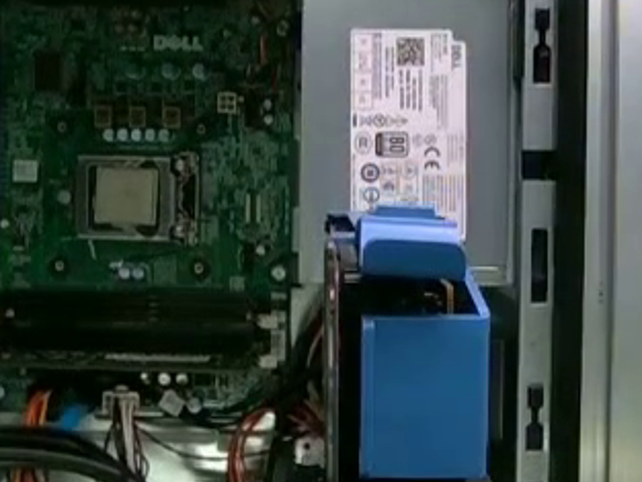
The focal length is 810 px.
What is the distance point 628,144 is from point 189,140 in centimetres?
24.5

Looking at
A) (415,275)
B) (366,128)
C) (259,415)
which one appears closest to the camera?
(415,275)

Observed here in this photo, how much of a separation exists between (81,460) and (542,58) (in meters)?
0.272

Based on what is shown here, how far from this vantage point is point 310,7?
0.291m

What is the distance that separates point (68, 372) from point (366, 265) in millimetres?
336

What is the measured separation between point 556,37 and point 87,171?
259 millimetres

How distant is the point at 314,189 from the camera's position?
0.296m

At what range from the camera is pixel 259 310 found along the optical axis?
437 mm

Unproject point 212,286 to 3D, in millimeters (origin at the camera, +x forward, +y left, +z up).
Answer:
(441, 58, -24)

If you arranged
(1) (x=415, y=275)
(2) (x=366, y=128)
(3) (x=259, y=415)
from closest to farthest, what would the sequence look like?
(1) (x=415, y=275), (2) (x=366, y=128), (3) (x=259, y=415)

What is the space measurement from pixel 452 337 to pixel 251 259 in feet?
1.045

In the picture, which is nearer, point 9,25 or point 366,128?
point 366,128

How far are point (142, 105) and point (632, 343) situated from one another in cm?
30.4

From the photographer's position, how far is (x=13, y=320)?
1.432 feet

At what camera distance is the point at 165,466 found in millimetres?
448

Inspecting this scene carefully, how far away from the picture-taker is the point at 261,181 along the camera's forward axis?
1.435 feet

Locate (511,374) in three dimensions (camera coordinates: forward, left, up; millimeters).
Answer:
(297, -69, -48)

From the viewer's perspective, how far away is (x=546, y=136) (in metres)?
0.285

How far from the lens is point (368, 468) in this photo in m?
0.127

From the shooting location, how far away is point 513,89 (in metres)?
0.291

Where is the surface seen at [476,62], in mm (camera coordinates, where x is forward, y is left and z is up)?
(292, -57, 66)

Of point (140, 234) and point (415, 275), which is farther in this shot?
point (140, 234)

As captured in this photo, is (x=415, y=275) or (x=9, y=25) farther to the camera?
(x=9, y=25)
